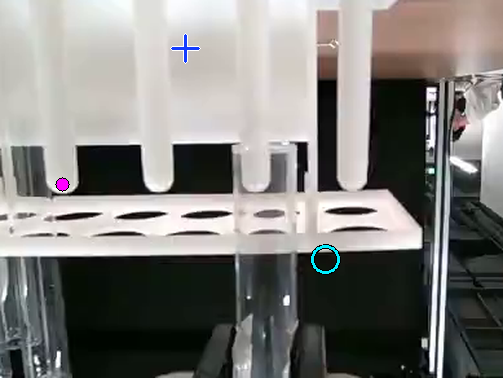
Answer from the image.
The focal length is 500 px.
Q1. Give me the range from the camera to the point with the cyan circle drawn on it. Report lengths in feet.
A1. ~4.7 ft

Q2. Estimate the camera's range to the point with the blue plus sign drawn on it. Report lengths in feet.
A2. ~0.6 ft

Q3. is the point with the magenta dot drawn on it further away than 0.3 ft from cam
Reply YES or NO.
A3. YES

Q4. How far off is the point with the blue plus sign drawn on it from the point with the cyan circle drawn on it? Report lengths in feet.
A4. ~4.3 ft

